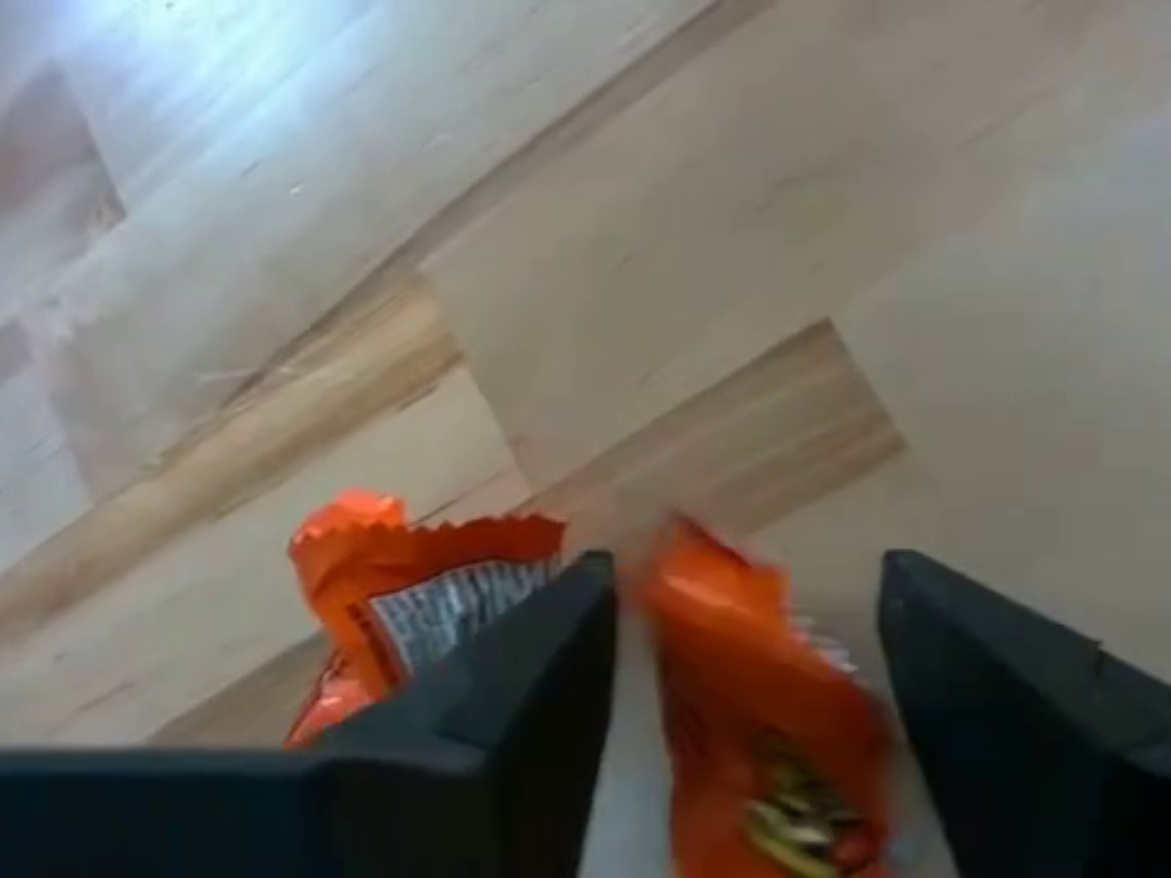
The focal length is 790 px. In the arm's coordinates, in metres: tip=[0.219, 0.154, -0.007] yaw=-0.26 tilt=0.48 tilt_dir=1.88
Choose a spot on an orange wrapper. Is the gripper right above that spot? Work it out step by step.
Orange wrapper: pixel (774, 723)
Where the gripper would land: (753, 583)
Error right in the picture ≈ 0.006 m
Error up in the picture ≈ -0.014 m
Picture right, in the arm's axes = (cos(yaw), sin(yaw)) = (cos(-0.26), sin(-0.26)) = (0.966, -0.257)
Picture up, in the arm's axes = (-sin(yaw), cos(yaw)) = (0.257, 0.966)
Move = error right * picture right + error up * picture up = 0.006 * (0.966, -0.257) + (-0.014) * (0.257, 0.966) = (0.002, -0.015) m
New position = tip + move = (0.219, 0.154) + (0.002, -0.015) = (0.221, 0.139) m
Distance to move = sqrt(0.002^2 + (-0.015)^2) = 0.015 m
Lined up (within 0.02 m)? 0.015 < 0.02, so yes
